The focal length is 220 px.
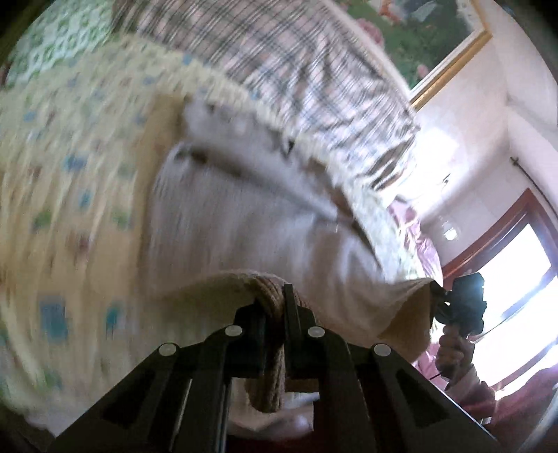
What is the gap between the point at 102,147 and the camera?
18.9 cm

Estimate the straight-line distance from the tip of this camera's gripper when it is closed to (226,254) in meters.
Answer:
0.11

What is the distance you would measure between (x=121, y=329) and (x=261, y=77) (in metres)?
0.68

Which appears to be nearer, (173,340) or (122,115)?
(173,340)

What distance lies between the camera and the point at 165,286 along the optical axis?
163 mm

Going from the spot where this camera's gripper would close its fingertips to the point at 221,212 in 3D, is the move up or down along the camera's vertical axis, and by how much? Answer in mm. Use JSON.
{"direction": "up", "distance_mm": 63}

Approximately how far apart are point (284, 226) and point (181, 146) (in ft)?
0.66

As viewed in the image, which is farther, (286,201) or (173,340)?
(286,201)

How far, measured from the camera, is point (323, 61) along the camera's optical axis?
498 millimetres

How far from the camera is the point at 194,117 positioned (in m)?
0.34

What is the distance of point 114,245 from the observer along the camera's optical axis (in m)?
0.15

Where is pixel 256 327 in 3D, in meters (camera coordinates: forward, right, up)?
(0.083, -0.007, -0.038)

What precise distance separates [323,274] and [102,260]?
283 millimetres

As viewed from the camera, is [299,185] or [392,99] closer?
[299,185]

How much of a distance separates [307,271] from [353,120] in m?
0.67

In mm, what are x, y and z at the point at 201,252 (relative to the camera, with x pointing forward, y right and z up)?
(209, -74, -19)

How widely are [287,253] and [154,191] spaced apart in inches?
7.44

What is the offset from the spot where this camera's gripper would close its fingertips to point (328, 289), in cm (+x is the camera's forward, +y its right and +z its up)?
(16.7, 7.8, -4.5)

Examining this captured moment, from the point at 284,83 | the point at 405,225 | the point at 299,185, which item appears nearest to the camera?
the point at 299,185

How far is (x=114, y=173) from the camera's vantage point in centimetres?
18.8

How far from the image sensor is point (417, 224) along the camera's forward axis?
138.1 centimetres

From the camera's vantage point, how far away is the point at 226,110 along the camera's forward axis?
43.8 centimetres

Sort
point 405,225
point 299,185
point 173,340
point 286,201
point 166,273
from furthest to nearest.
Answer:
point 405,225
point 299,185
point 286,201
point 166,273
point 173,340

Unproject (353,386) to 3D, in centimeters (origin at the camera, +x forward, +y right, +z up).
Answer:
(4.8, 2.3, -4.5)

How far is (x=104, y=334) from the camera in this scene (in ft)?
0.35

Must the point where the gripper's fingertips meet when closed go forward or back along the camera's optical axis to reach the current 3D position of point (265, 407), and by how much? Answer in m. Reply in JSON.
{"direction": "back", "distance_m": 0.033}

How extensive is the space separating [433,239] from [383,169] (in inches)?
54.45
